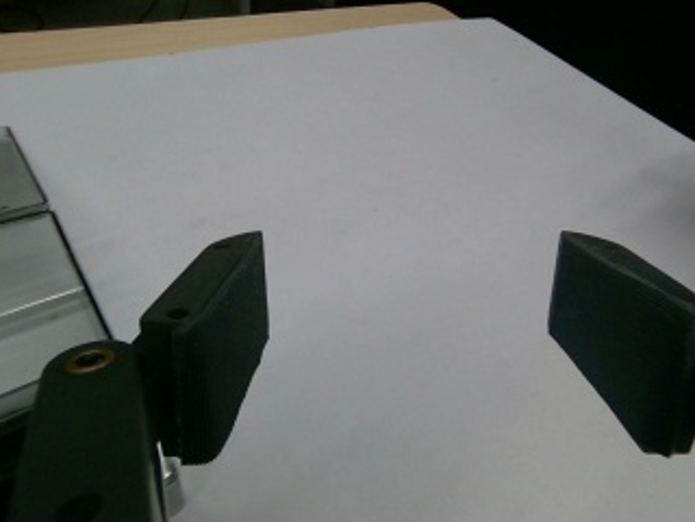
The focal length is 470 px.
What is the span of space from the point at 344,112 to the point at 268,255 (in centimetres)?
15.9

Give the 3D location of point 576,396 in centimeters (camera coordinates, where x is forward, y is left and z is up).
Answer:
(22.3, -11.2, -6.6)

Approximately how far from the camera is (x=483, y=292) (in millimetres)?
258

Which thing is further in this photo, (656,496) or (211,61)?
(211,61)

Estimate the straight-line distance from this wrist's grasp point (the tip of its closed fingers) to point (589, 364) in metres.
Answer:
0.04

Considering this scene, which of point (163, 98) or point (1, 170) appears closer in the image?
point (1, 170)

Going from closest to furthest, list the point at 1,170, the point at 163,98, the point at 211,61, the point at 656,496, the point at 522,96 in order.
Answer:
the point at 656,496, the point at 1,170, the point at 163,98, the point at 211,61, the point at 522,96

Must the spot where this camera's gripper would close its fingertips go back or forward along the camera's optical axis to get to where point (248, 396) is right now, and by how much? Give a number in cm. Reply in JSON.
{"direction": "forward", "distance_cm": 8.6}

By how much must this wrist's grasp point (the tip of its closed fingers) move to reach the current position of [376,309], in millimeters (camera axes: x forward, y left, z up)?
(126, 2, -17)

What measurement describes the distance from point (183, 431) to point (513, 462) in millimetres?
166

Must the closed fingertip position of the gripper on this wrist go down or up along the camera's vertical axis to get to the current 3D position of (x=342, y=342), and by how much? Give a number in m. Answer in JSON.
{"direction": "down", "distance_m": 0.031}

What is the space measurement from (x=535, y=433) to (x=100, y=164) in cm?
27.1

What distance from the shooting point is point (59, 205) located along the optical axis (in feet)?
0.83

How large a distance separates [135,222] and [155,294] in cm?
5.1

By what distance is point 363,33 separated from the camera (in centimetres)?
46.5

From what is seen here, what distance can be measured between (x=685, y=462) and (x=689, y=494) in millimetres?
16

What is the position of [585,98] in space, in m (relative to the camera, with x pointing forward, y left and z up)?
(0.456, -0.239, 0.163)

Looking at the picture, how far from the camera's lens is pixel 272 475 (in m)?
0.18

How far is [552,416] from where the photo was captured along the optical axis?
0.21 meters

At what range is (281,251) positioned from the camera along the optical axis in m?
0.26

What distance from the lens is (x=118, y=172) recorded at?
275 millimetres

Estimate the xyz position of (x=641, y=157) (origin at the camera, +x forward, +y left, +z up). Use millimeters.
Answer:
(397, -260, 91)

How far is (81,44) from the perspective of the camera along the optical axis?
39.6 centimetres

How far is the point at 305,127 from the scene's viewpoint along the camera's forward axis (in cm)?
33.7

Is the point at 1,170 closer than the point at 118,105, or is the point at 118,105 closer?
the point at 1,170

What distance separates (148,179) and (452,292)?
0.18m

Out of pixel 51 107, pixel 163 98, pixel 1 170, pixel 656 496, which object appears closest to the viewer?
pixel 656 496
